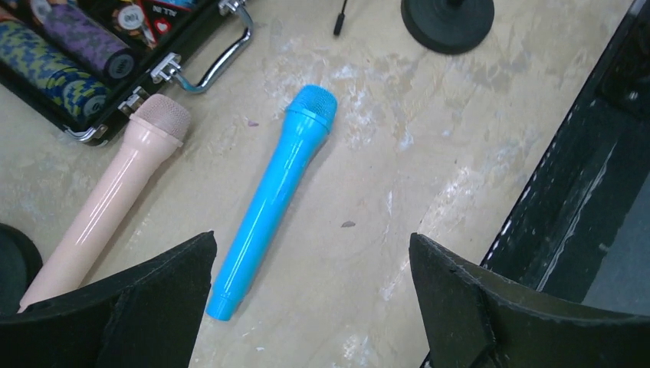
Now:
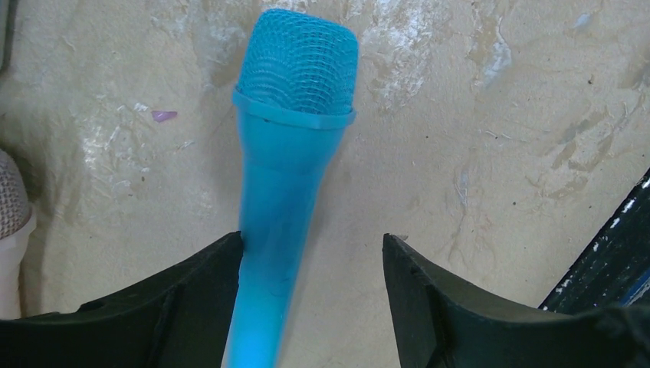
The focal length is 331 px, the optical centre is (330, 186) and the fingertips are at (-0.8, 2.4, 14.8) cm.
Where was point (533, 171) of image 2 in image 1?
[431, 203]
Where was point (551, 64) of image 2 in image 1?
[434, 148]
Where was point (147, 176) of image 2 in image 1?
[233, 148]
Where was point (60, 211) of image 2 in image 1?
[186, 153]
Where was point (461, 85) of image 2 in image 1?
[389, 147]
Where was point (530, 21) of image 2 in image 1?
[421, 127]
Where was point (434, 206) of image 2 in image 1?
[372, 208]
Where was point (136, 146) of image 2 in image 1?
[234, 133]
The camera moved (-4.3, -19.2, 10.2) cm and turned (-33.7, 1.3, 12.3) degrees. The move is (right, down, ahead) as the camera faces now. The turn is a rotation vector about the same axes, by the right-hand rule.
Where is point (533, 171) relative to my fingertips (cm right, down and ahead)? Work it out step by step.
In image 1: (431, 203)
Lens distortion: small
Corrected for the turn = (431, 203) rotated by (33.7, -1.3, -12.3) degrees = (418, -36)
Shift in y = -36 - 171 = -207 px
Pixels from centre = -36 - 186 = -222 px
Depth = (focal length * move down - pixels from centre * move ahead) / shift = (331 * (-19.2) - (-222) * 10.2) / (-207) = (-6355.2 - (-2264.4)) / (-207) = -4090.8 / (-207) = 19.8 cm
Right of the camera: about 12.3 cm
Down from the camera: about -0.9 cm
From the fingertips = (right, down, depth) - fingertips = (12.3, -0.9, 19.8) - (-0.8, 2.4, 14.8) = (13.1, -3.3, 5.0) cm
Between the fingers? no
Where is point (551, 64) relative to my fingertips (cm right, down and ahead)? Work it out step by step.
In image 1: (434, 148)
Lens distortion: small
Corrected for the turn = (434, 148) rotated by (33.7, -1.3, -12.3) degrees = (419, -123)
Shift in y = -123 - 64 = -187 px
Pixels from centre = -123 - 186 = -309 px
Depth = (focal length * move down - pixels from centre * move ahead) / shift = (331 * (-19.2) - (-309) * 10.2) / (-187) = (-6355.2 - (-3151.8)) / (-187) = -3203.4 / (-187) = 17.1 cm
Right of the camera: about 11.6 cm
Down from the camera: about -6.4 cm
From the fingertips = (right, down, depth) - fingertips = (11.6, -6.4, 17.1) - (-0.8, 2.4, 14.8) = (12.4, -8.8, 2.3) cm
Between the fingers? no
